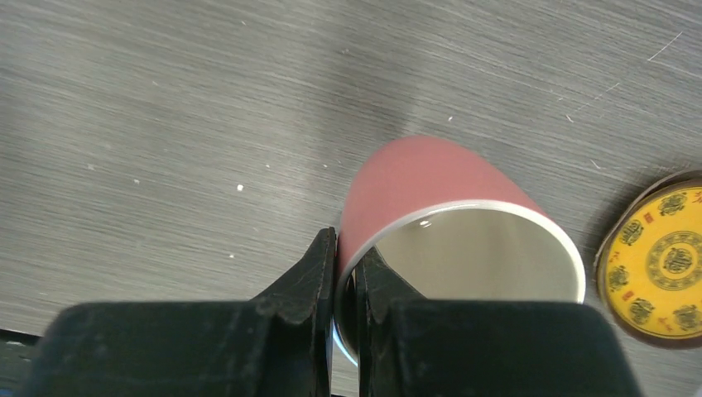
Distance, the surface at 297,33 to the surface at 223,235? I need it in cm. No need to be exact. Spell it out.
Seventeen centimetres.

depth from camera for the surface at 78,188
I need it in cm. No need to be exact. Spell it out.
Twenty-eight centimetres.

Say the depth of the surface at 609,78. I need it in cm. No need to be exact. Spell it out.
Twenty-seven centimetres.

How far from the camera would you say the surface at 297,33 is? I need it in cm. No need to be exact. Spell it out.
Twenty-five centimetres.

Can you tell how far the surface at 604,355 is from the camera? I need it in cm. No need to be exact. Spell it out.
Three centimetres.

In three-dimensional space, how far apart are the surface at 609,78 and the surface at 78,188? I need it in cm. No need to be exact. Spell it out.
Forty-two centimetres.

